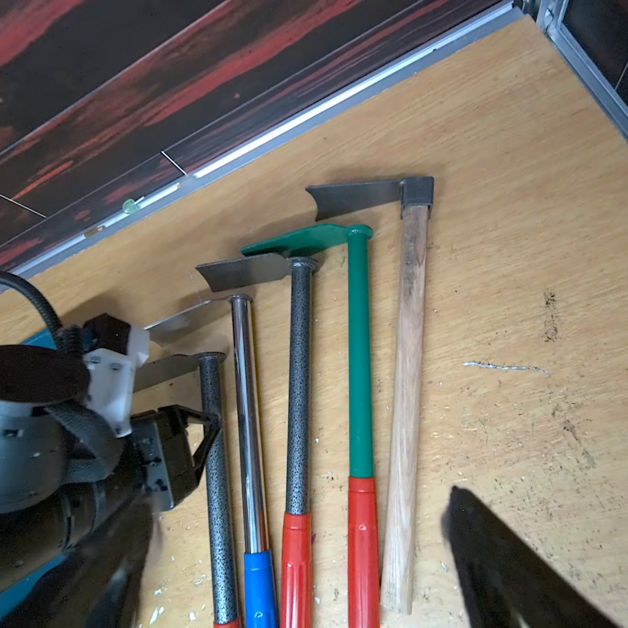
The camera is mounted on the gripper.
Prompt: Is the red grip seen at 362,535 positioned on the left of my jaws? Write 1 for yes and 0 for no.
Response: 0

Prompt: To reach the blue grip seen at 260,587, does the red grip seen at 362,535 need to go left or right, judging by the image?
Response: Left.

